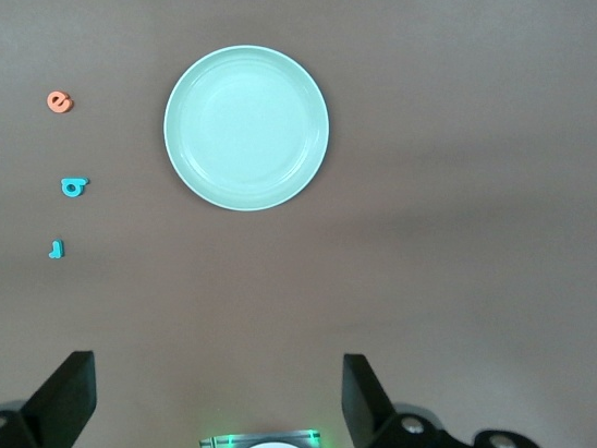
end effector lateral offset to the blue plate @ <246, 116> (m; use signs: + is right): +0.009
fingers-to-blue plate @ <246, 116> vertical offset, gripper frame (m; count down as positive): -0.133
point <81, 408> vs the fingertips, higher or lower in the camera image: lower
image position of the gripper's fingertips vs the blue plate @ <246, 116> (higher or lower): lower
